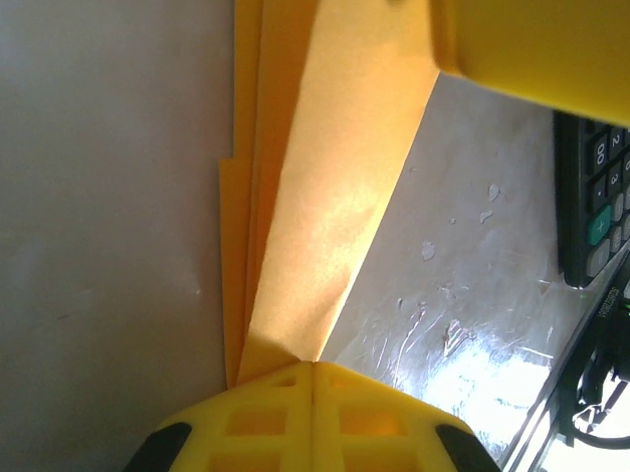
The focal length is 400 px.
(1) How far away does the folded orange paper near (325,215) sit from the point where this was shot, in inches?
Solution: 3.0 inches
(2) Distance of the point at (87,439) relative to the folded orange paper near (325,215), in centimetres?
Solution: 5.6 centimetres
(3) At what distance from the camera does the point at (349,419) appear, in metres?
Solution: 0.072 metres
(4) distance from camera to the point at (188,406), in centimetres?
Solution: 7.5 centimetres
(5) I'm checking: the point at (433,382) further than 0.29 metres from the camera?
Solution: No
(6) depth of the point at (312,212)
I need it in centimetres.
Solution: 7.5 centimetres
